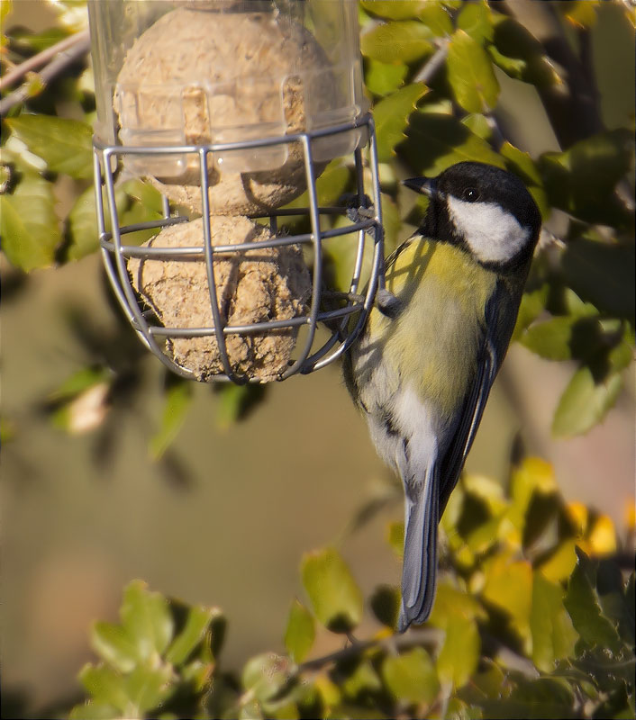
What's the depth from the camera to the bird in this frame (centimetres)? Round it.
37 centimeters
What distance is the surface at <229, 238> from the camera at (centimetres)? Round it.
29 centimeters
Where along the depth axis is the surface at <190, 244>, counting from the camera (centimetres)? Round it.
30 centimeters
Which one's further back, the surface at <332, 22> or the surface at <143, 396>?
the surface at <143, 396>
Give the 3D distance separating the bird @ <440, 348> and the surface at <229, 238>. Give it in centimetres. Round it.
10 centimeters
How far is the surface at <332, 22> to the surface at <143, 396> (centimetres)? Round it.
14 centimeters
